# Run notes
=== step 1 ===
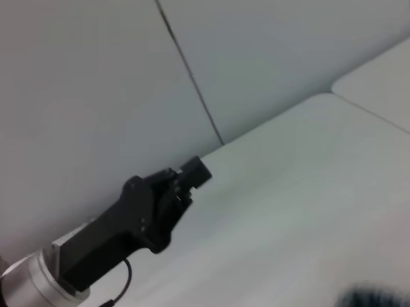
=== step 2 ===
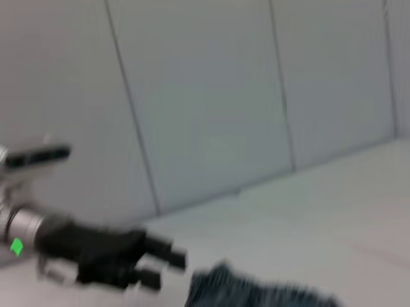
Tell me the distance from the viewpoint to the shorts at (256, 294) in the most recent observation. 48.0 cm
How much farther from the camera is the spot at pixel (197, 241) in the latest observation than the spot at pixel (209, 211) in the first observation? 13.4 cm
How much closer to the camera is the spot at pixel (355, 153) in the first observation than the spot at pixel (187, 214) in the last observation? 29.8 cm
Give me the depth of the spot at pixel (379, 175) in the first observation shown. 50.1 cm
